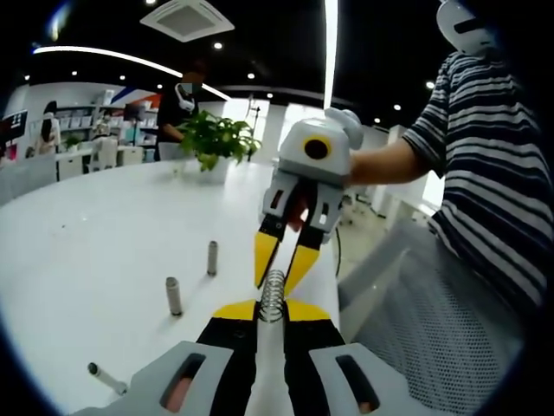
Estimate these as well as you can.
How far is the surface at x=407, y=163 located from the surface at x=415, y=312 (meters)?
It's about 0.272 metres.
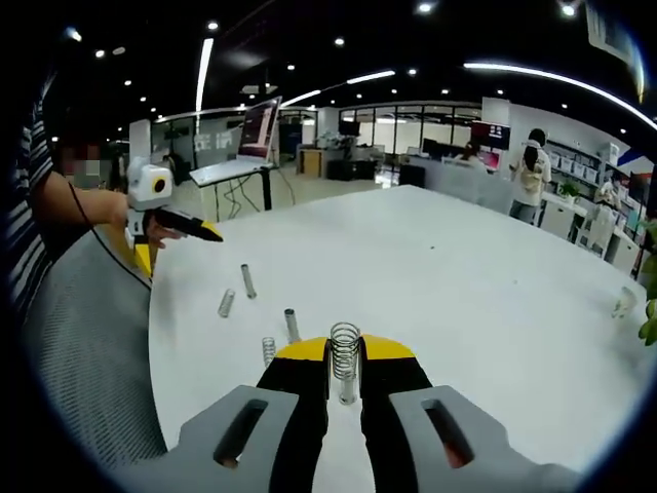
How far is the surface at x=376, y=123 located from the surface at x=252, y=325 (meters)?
It's about 6.149 metres.
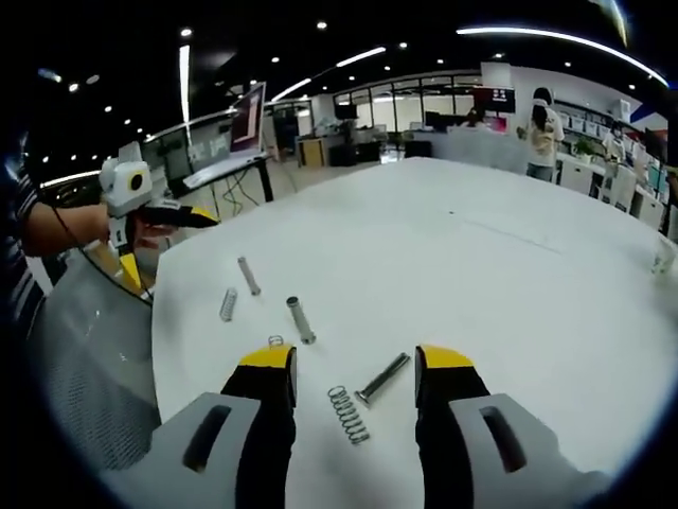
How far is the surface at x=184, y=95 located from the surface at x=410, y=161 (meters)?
It's about 5.254 metres.
